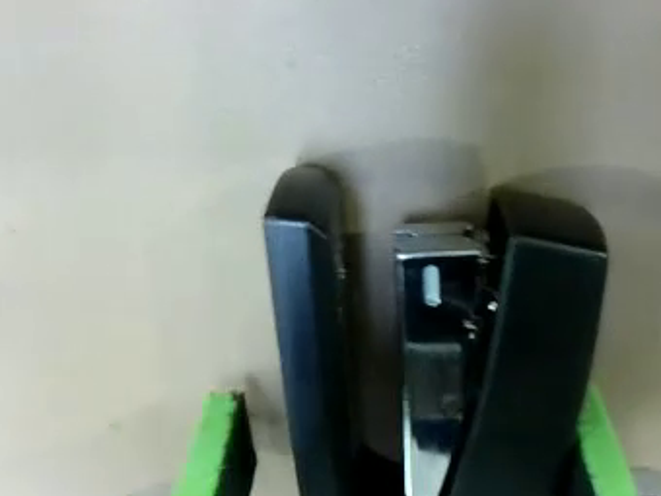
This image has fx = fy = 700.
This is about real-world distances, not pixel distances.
Operator: Please determine how far apart point (234, 351) and point (642, 421) are. Reply in plain English.
Robot: The real-world distance between point (234, 351) and point (642, 421) is approximately 9.0 centimeters.
Operator: How much more remote from the camera is point (234, 351) than point (590, 6)? Reply in plain English.
Robot: The front-to-back separation from point (590, 6) back to point (234, 351) is 3.6 centimeters.
Operator: At what distance from the camera does point (603, 318) appear? Reply in plain English.
Robot: Point (603, 318) has a depth from the camera of 13.4 centimeters.
Operator: Is the separation between point (263, 74) and the camera under 30 centimeters? (Y/N)
Robot: Y
Operator: How much is the distance from point (590, 6) to point (603, 318)? Reply in plain English.
Robot: The direct distance between point (590, 6) and point (603, 318) works out to 6.1 centimeters.
Operator: What distance separates point (415, 269) from the camera? Reply in plain English.
Robot: The range from the camera to point (415, 269) is 11.8 centimeters.
Operator: What depth does the camera see point (642, 421) at? Reply in plain English.
Robot: Seen from the camera, point (642, 421) lies at a depth of 14.1 centimeters.
Operator: Estimate, in the real 3D scene, the distance from point (415, 269) to point (263, 74). Reply in plain English.
Robot: Between point (415, 269) and point (263, 74), the distance is 4.6 centimeters.
